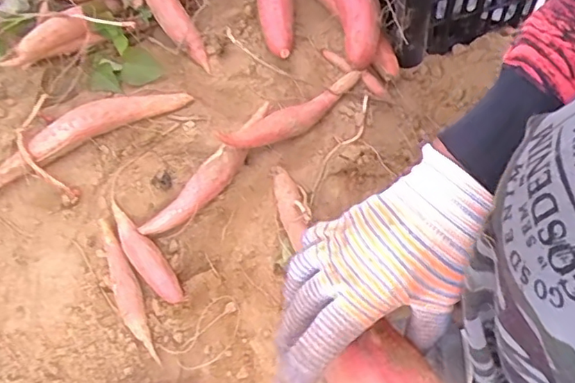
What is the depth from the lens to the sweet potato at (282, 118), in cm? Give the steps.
Edges: (223, 143), (360, 78)
True size parallel to the image plane ≈ 17.2 cm
Apparent size = √((360 − 223)² + (143 − 78)²) = 152 px
Focal length ≈ 560 px
Depth = focal length × true size / apparent size = 560 × 17.2 / 152 = 63.4 cm
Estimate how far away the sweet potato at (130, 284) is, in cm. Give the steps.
Edges: (100, 219), (160, 364)
True size parallel to the image plane ≈ 15.2 cm
Apparent size = √((160 − 100)² + (364 − 219)²) = 157 px
Depth = focal length × true size / apparent size = 560 × 15.2 / 157 = 54.2 cm
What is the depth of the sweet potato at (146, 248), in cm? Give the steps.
Edges: (111, 209), (184, 300)
True size parallel to the image plane ≈ 11.7 cm
Apparent size = √((184 − 111)² + (300 − 209)²) = 117 px
Depth = focal length × true size / apparent size = 560 × 11.7 / 117 = 56.0 cm
